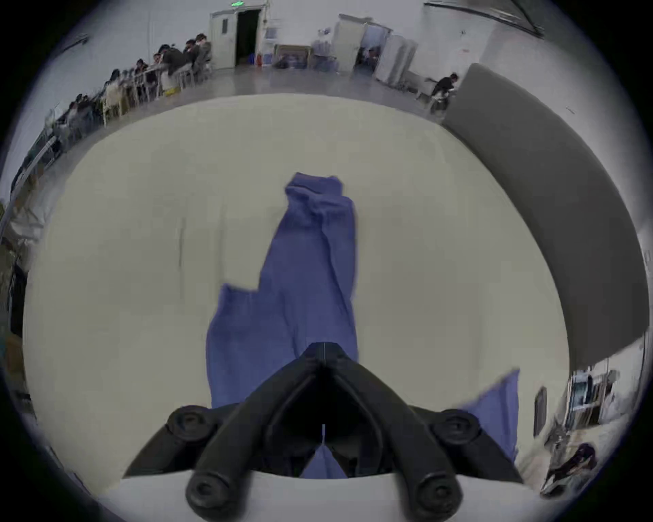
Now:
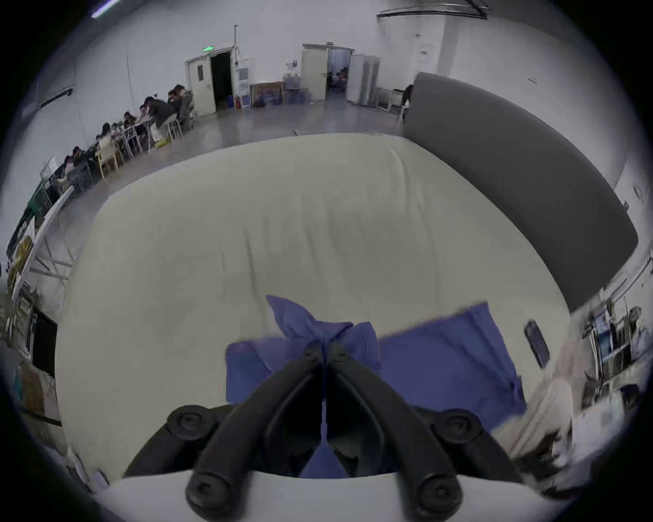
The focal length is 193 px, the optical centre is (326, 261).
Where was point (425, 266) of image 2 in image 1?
[477, 331]
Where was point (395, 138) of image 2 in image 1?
[432, 124]
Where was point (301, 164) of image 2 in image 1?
[321, 130]
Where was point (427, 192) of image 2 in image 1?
[479, 207]
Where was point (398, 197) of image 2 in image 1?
[451, 209]
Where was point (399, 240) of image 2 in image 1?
[453, 284]
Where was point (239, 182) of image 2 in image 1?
[228, 142]
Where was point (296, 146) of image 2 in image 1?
[317, 106]
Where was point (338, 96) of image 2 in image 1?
[366, 72]
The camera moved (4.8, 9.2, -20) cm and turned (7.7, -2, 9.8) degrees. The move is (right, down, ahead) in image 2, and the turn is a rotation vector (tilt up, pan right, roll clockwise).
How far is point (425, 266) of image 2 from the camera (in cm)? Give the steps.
Match in image 1: (477, 331)
Lens distortion: too large to triangulate
Estimated depth: about 42.6 cm
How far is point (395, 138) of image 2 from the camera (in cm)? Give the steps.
Match in image 1: (432, 124)
Lens distortion: too large to triangulate
Estimated depth: about 104.3 cm
